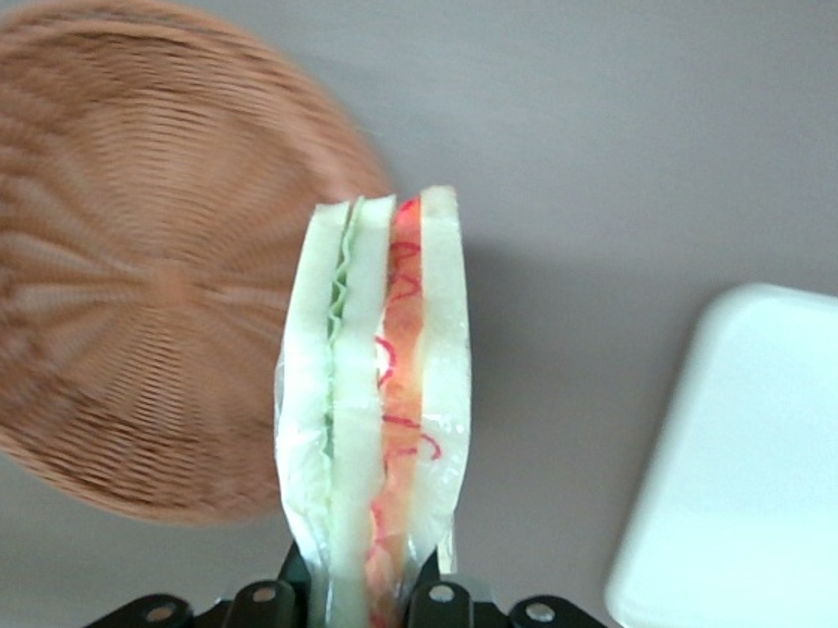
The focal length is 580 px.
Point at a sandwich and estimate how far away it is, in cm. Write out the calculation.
Pixel: (376, 441)
Opposite edges: (276, 449), (467, 449)
Size in the image = 467 - 276 = 191 px
Actual size ≈ 4.3 cm
Depth = focal length · actual size / size in the image = 580 · 4.3 / 191 = 13.1 cm
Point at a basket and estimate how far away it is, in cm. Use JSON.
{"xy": [96, 308], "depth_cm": 37.0}
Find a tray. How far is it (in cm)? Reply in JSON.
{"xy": [768, 486], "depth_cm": 39.0}
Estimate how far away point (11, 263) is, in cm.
36.3
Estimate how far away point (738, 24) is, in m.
0.311
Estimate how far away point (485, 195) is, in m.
0.345
